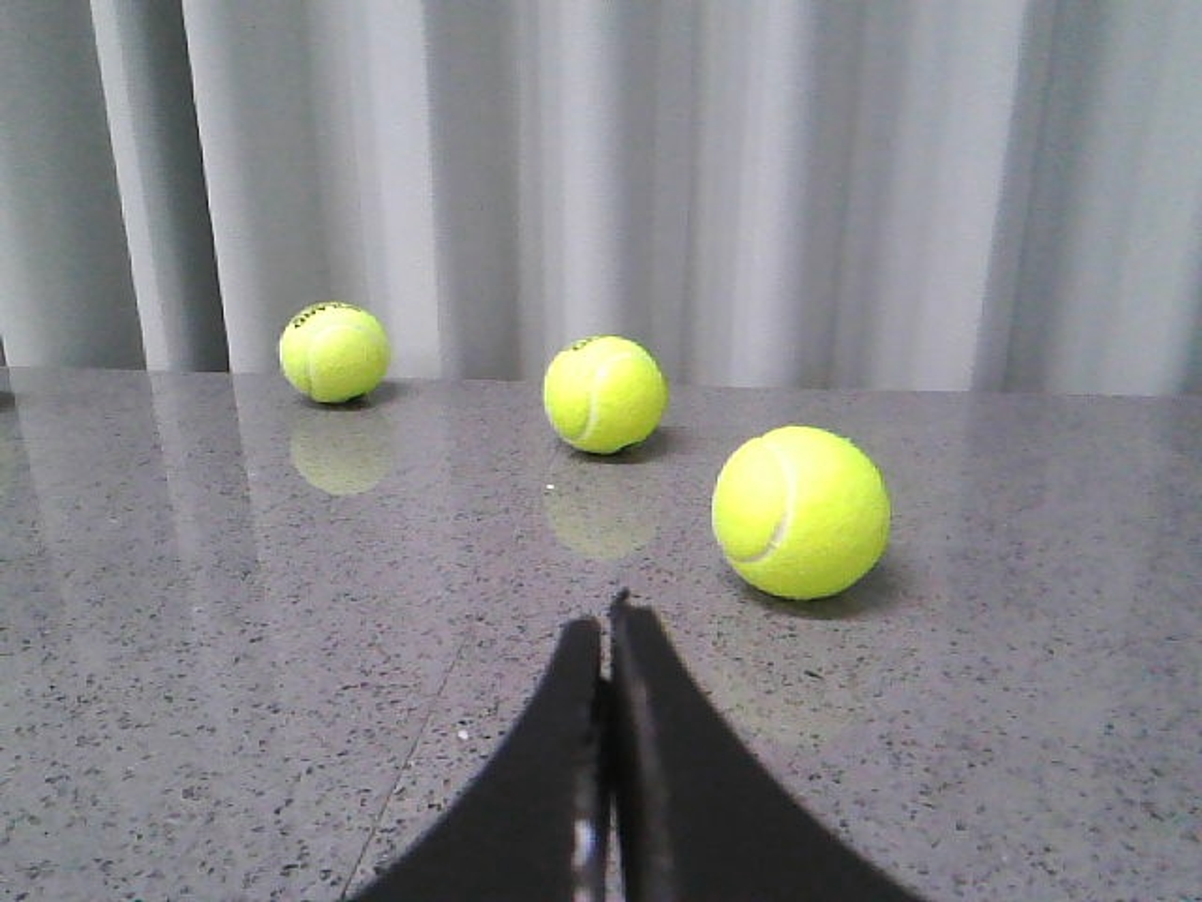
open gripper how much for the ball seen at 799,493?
2.6 inches

